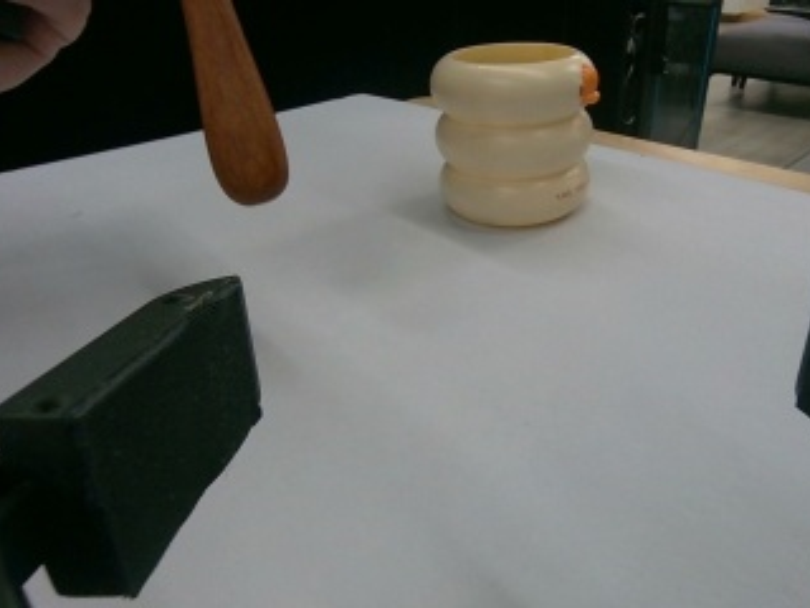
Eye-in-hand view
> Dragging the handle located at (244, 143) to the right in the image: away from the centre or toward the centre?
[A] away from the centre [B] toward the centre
B
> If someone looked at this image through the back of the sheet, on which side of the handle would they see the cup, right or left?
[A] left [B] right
A
